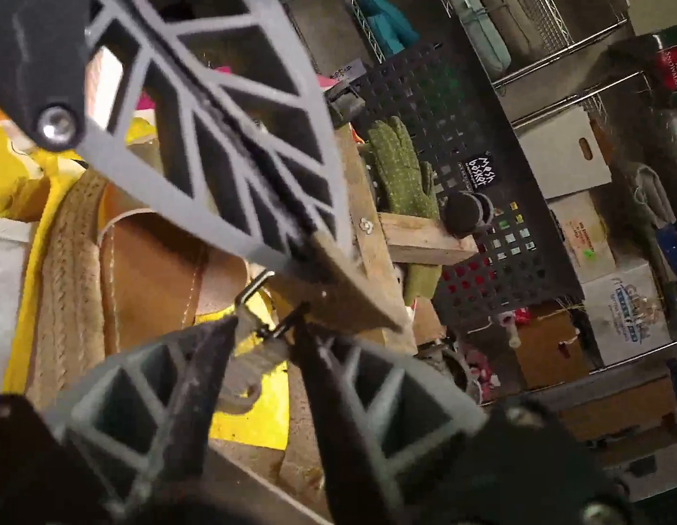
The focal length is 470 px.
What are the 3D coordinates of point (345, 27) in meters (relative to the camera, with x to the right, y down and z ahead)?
(0.070, -1.269, 2.382)

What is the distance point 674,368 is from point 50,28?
313.0 cm

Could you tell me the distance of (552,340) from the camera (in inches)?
87.21

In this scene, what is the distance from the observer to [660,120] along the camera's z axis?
1.926m

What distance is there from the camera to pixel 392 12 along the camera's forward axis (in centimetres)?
211.0

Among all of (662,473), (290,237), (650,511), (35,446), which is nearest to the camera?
(35,446)

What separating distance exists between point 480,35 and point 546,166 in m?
0.638

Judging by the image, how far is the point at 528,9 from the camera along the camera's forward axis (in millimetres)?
1973

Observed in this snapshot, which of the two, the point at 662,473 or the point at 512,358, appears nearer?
the point at 512,358

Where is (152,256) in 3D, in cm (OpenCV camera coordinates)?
(-9.4, -0.2, 22.9)

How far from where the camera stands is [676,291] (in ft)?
6.791

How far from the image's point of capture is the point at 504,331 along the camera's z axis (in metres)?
2.259

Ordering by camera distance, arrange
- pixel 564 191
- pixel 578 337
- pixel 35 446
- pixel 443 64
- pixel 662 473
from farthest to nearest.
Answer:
1. pixel 662 473
2. pixel 578 337
3. pixel 564 191
4. pixel 443 64
5. pixel 35 446

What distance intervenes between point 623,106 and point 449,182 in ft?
5.823

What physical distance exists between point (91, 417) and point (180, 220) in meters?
0.036

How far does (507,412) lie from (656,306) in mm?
2453

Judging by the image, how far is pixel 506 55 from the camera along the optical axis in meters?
1.973

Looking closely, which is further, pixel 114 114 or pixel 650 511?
pixel 650 511

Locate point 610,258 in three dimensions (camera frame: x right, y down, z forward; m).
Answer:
(1.214, -0.002, 2.092)

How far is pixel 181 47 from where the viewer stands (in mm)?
69

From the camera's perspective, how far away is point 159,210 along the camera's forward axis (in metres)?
0.074

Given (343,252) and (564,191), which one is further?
(564,191)

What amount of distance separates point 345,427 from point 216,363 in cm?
3.2
